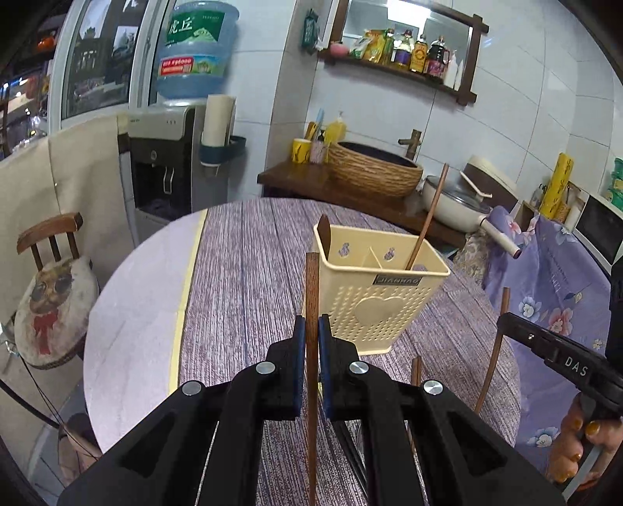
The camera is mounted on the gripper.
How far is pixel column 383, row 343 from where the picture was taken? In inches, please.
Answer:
Roughly 11.5 inches
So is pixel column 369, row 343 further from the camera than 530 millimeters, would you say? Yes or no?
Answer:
No
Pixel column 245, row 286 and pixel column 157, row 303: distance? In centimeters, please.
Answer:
Roughly 13.9 centimeters
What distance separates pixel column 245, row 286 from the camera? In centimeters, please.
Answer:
Roughly 35.6 centimeters
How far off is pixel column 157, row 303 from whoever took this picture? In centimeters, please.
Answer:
Roughly 28.9 centimeters
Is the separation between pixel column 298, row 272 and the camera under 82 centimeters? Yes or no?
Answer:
Yes
